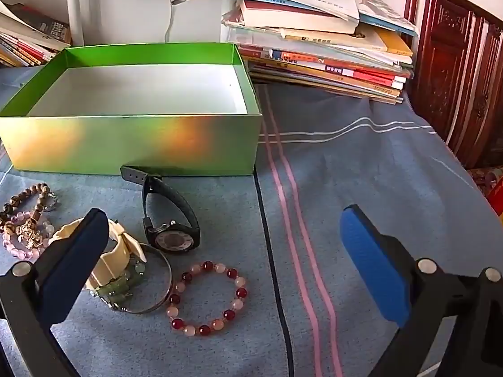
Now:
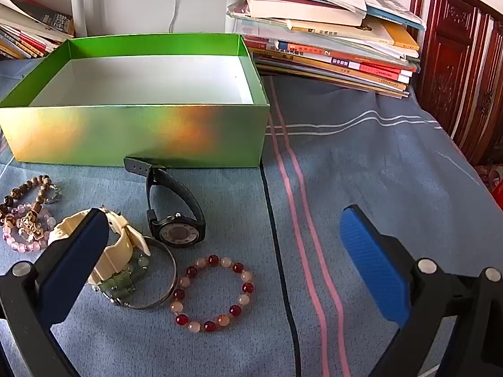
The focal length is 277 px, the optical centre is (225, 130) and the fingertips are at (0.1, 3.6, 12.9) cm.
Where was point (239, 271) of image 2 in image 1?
[233, 277]
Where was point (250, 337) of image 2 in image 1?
[244, 340]
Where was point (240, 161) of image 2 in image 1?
[234, 169]
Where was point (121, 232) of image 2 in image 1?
[118, 239]
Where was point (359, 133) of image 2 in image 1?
[352, 140]
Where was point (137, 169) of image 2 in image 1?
[134, 177]
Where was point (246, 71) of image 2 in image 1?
[240, 80]
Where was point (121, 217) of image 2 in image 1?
[117, 225]
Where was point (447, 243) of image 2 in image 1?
[440, 247]
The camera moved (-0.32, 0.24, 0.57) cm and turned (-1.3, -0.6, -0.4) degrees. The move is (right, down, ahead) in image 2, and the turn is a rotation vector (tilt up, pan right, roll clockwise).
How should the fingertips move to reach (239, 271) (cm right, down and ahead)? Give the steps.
Same point in image 1: (233, 277)
Lens distortion: too large to triangulate
Depth by eye ≈ 18.0 cm
Right of the camera ≈ 1.0 cm
Down from the camera ≈ 10.2 cm
From the fingertips = (right, down, depth) - fingertips = (1.0, 10.2, 18.0) - (0.1, 3.6, 12.9) = (0.9, 6.6, 5.1) cm
Between the fingers? no
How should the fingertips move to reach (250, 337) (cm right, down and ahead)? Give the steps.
Same point in image 1: (244, 340)
Lens distortion: too large to triangulate
Depth by eye ≈ 13.9 cm
Right of the camera ≈ 1.6 cm
Down from the camera ≈ 13.2 cm
From the fingertips = (right, down, depth) - fingertips = (1.6, 13.2, 13.9) - (0.1, 3.6, 12.9) = (1.5, 9.6, 1.0) cm
Between the fingers? no
